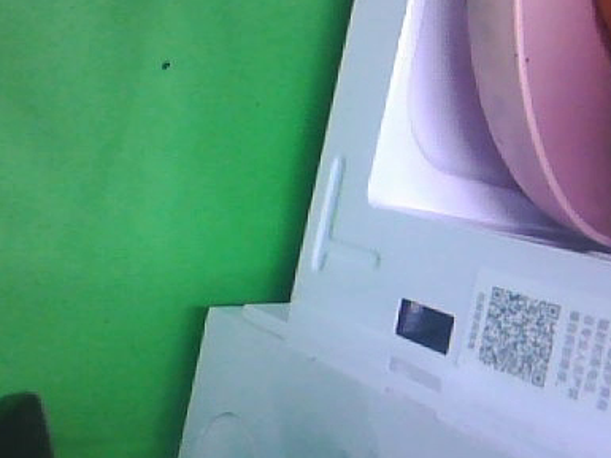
which is deeper the surface at (113, 324) or the surface at (534, 282)
Return JSON. Answer: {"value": "surface at (113, 324)"}
is the surface at (138, 133) nearer to camera compared to the surface at (592, 99)
Return JSON. Answer: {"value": true}
How far from the camera would you say the surface at (119, 363) is? Give it in inches. Return JSON. Answer: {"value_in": 9.9}
what is distance of the surface at (18, 217) to the camera
Give it in inches. Return JSON. Answer: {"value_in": 8.7}
